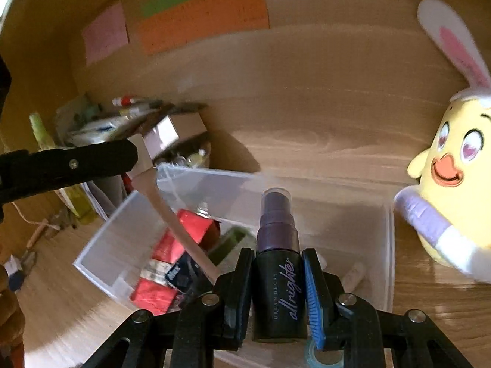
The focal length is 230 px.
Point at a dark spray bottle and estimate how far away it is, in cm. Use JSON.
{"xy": [278, 284], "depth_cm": 9.6}
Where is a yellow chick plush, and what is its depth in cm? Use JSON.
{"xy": [459, 213], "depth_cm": 14.1}
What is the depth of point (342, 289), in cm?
8.7
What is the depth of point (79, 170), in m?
0.084
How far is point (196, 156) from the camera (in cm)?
30.0
